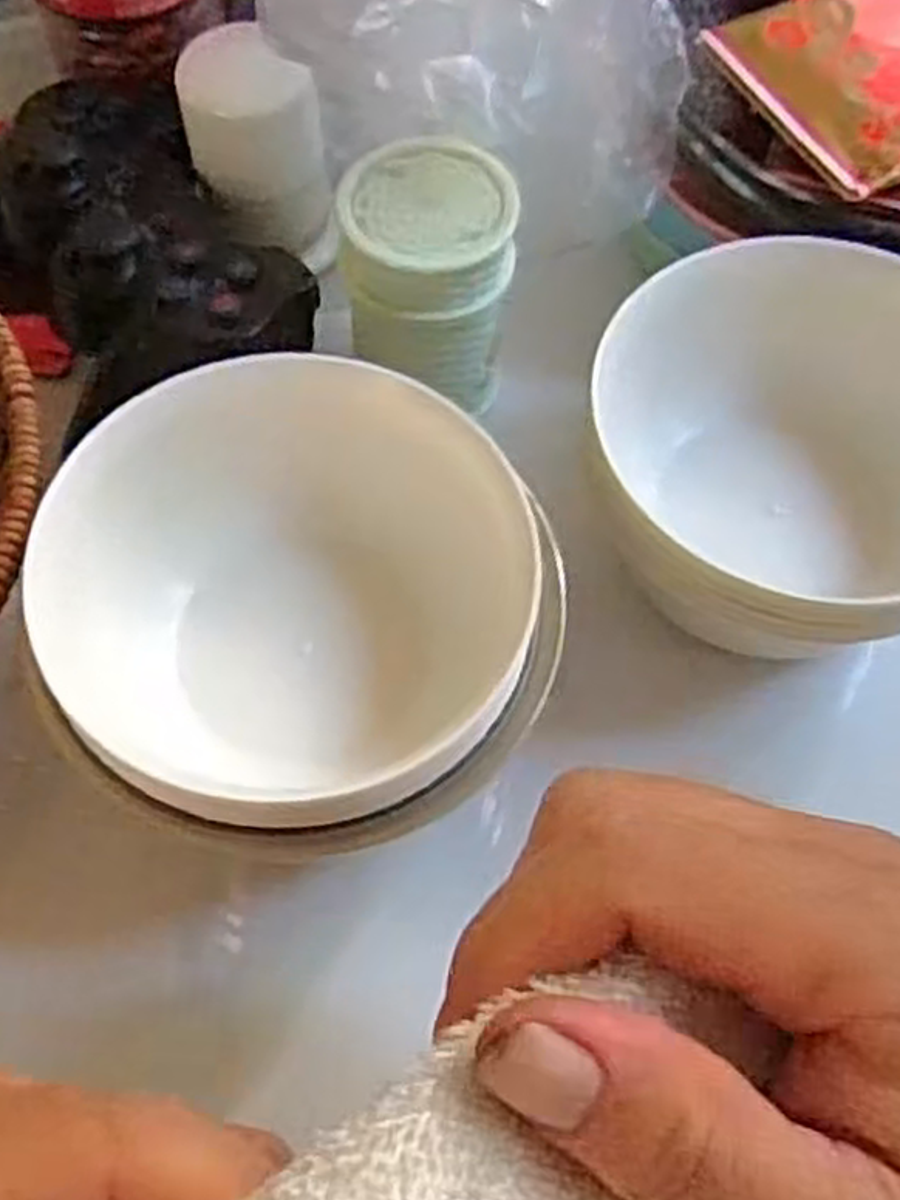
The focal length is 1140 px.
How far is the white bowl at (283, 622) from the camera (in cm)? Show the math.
Edges: (19, 593), (543, 593)
Actual size ≈ 13.0 cm
Size in pixels = 543 - 19 = 524 px
Depth = focal length · actual size / size in pixels = 1140 · 13.0 / 524 = 28.3 cm
